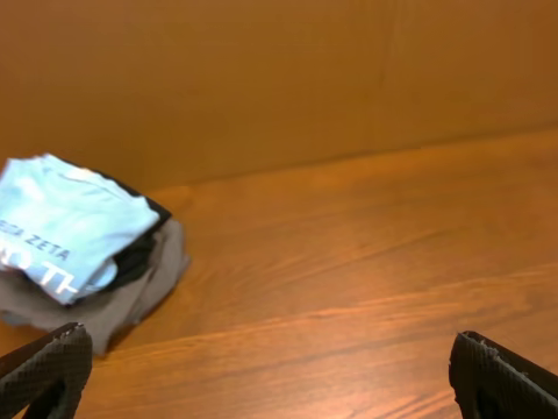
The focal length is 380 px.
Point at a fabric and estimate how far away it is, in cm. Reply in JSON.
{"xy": [61, 220], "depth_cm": 54.5}
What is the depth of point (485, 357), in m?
0.080
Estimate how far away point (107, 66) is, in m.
0.647
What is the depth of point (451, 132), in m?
0.935
